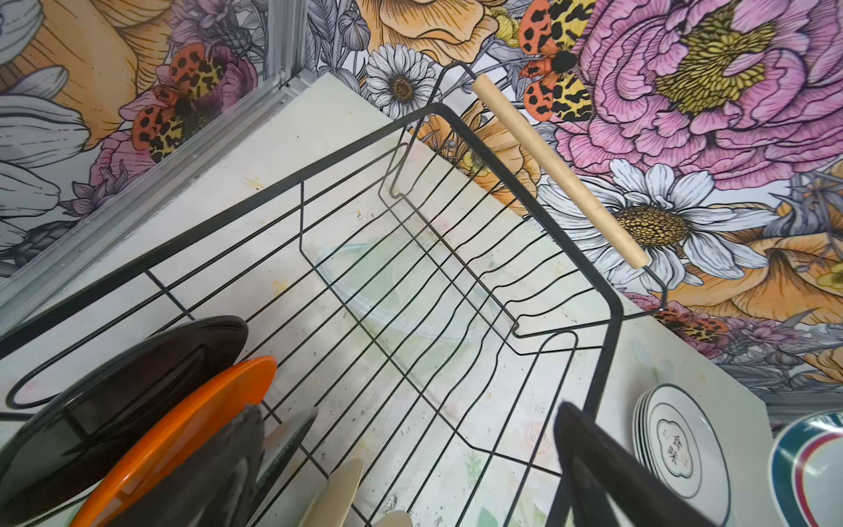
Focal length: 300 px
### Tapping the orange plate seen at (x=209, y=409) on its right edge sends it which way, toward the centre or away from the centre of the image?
away from the centre

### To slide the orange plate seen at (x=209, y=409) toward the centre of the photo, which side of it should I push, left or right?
left

